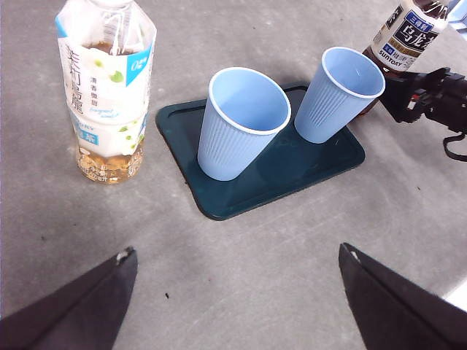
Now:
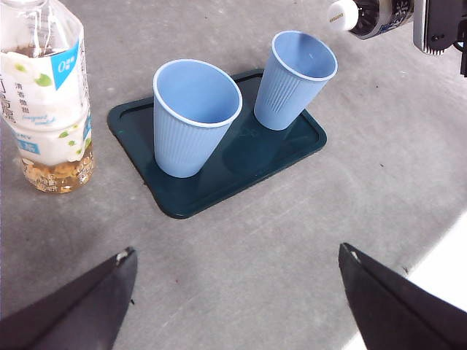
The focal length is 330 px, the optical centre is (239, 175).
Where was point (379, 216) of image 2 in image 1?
[413, 240]
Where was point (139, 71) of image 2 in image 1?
[188, 75]
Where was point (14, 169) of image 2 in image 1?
[68, 157]
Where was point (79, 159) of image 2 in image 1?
[132, 153]
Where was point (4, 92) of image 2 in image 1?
[78, 85]
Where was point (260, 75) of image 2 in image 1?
[302, 88]
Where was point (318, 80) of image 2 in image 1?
[365, 97]
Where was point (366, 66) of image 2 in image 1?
hidden
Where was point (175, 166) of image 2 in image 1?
[217, 169]
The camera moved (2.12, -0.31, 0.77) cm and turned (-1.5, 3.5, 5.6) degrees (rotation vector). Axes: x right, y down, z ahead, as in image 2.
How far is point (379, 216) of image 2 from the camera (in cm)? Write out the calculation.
Match in image 1: (413, 240)
Lens distortion: small
Corrected for the turn = (413, 240) rotated by (1.5, -3.5, -5.6) degrees = (392, 214)
Shift in x = 392 - 379 = 13 px
Pixels from centre = 392 - 239 = 153 px
Depth = (focal length × move right - pixels from centre × move ahead) / shift = (330 × 2.12 - 153 × 0.77) / 13 = (699.6 - 117.81) / 13 = 581.79 / 13 = 44.8 cm
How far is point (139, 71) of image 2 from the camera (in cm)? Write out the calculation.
Match in image 1: (188, 75)
Lens distortion: small
Corrected for the turn = (188, 75) rotated by (1.5, -3.5, -5.6) degrees = (156, 71)
Shift in x = 156 - 139 = 17 px
Pixels from centre = 156 - 239 = -83 px
Depth = (focal length × move right - pixels from centre × move ahead) / shift = (330 × 2.12 - (-83) × 0.77) / 17 = (699.6 - (-63.91)) / 17 = 763.51 / 17 = 44.9 cm
